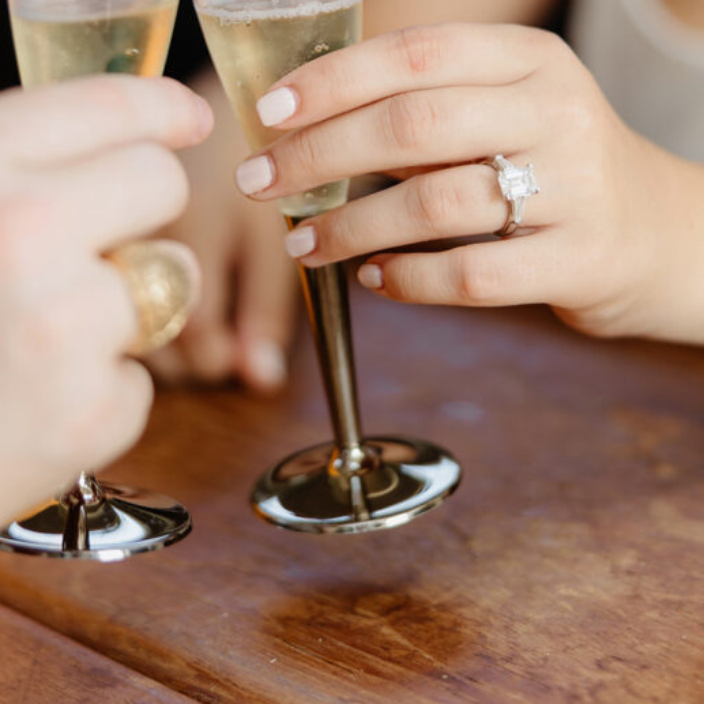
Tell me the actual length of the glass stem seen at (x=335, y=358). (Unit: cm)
I'd say 6.9 cm.
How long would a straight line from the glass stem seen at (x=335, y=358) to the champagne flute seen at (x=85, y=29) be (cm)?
It's about 11.5 cm.
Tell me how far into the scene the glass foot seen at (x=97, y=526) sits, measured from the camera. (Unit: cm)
56.1 cm.
